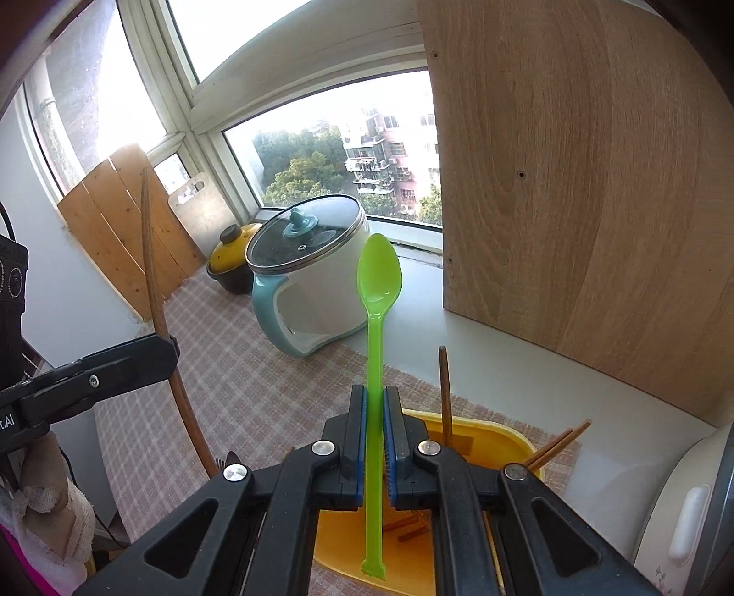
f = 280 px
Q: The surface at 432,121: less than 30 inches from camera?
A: Yes
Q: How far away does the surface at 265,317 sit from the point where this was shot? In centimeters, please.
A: Roughly 31.0 centimeters from the viewpoint.
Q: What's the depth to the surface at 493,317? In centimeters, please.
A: Around 34.5 centimeters.
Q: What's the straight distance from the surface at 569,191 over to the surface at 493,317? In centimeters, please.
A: Somewhere around 19.4 centimeters.
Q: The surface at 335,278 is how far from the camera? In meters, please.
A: Looks like 0.330 meters.
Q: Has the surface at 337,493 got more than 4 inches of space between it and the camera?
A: No
